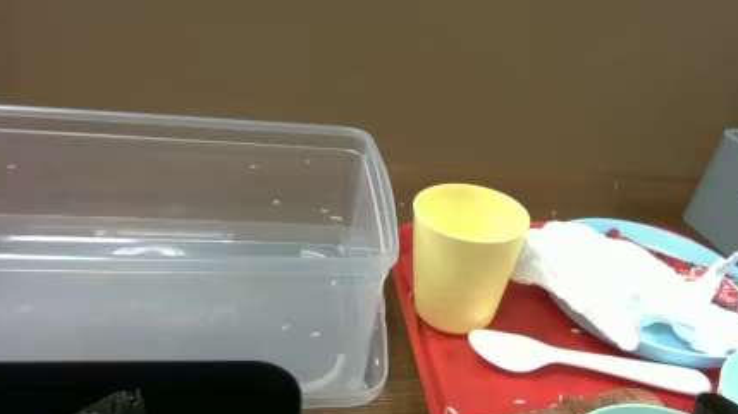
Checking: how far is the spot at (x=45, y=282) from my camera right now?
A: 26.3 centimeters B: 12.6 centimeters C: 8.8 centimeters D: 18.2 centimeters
A
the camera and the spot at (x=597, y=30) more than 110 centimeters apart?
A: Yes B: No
B
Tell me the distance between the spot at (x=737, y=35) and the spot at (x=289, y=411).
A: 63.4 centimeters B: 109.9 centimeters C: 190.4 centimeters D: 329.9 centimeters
A
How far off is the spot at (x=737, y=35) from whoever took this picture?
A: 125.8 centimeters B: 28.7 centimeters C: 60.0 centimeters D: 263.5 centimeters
C
